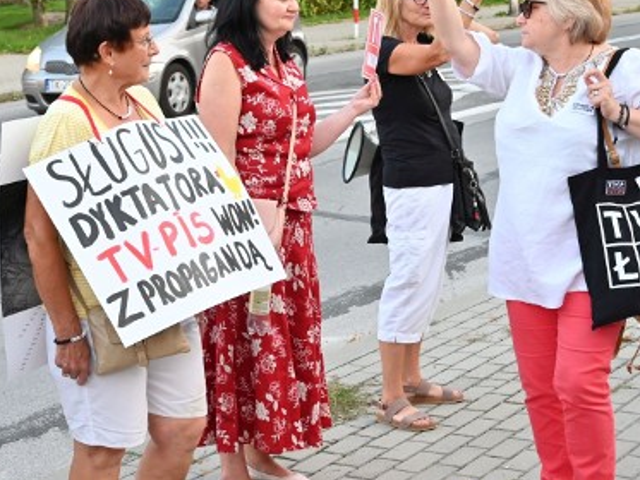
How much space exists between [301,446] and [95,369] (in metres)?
1.22

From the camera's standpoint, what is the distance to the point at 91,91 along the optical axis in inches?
168

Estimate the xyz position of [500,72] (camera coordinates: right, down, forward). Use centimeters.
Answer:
(61, -57, 507)

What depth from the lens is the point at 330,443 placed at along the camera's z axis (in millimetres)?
5969

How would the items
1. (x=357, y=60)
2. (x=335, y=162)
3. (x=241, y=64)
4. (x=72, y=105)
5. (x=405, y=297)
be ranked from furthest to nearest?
(x=357, y=60)
(x=335, y=162)
(x=405, y=297)
(x=241, y=64)
(x=72, y=105)

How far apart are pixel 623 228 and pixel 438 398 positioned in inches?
75.5

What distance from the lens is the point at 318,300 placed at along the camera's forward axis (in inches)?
213

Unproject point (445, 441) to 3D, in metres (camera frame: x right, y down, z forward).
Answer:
(0.50, 0.80, 5.97)

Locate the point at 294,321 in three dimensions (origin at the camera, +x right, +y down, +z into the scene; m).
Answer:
(-0.09, 0.29, 5.27)

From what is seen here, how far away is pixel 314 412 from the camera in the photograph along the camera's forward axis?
5323 mm

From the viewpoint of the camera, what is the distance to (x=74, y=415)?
426 cm

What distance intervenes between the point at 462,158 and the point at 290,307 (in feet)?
4.41

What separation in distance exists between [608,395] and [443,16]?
136 cm

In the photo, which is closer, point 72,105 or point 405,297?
point 72,105

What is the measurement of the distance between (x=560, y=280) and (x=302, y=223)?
96 centimetres

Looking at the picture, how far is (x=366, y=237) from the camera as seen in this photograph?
10.6 meters

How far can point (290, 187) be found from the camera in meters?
5.17

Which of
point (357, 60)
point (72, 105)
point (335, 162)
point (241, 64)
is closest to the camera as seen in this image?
point (72, 105)

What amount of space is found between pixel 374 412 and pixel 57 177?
262 cm

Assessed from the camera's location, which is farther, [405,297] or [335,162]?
[335,162]

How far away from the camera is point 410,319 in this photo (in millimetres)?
6215

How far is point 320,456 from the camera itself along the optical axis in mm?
5804

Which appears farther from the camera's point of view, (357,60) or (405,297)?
(357,60)
